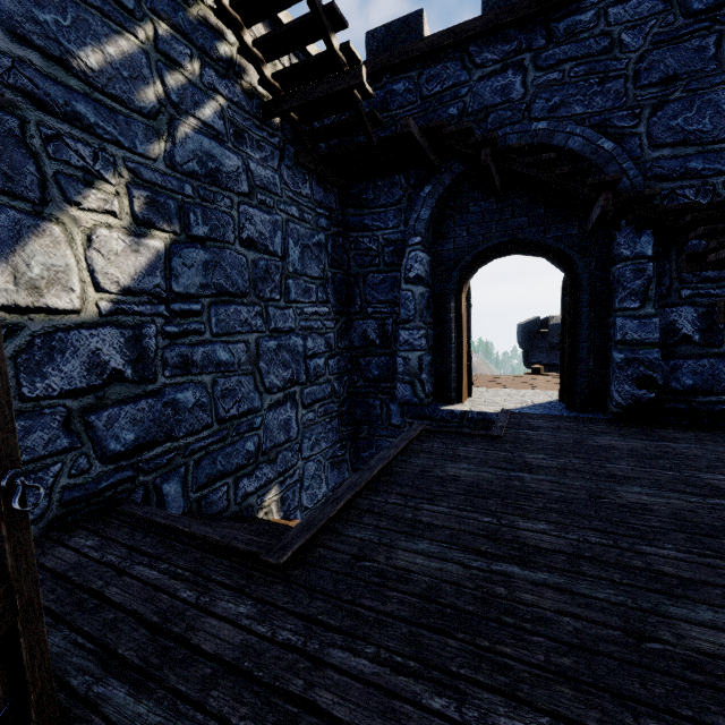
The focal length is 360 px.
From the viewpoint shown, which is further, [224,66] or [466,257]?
[466,257]

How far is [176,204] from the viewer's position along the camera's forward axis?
12.5ft

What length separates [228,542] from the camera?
2.56 m

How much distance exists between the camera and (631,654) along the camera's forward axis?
167 centimetres

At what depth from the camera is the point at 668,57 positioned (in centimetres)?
465

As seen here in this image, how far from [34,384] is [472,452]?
4.16 metres

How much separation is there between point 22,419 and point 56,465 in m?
0.44

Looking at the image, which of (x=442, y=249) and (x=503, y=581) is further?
(x=442, y=249)

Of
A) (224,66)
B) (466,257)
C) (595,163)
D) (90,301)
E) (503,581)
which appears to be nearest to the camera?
(503,581)

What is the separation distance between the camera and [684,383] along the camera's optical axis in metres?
4.96

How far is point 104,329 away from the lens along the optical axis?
10.5 ft

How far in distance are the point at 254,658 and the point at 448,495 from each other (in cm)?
199

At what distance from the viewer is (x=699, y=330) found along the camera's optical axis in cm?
483

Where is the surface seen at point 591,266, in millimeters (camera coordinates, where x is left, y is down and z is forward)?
(-3552, -1482, 5613)

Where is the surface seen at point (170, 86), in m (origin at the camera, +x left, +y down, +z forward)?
(1.97, -2.83, 3.72)

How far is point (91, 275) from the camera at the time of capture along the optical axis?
309cm

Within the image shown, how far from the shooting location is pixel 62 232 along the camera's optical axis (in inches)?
114

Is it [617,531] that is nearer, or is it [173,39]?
[617,531]

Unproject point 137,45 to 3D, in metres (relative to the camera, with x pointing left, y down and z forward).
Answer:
(2.12, -2.98, 3.42)

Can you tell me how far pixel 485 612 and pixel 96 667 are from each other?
1919 millimetres

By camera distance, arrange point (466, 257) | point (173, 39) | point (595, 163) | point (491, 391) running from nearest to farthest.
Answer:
point (173, 39), point (595, 163), point (466, 257), point (491, 391)

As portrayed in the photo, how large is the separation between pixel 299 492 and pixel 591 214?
19.0ft

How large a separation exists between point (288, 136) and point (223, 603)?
19.2 feet
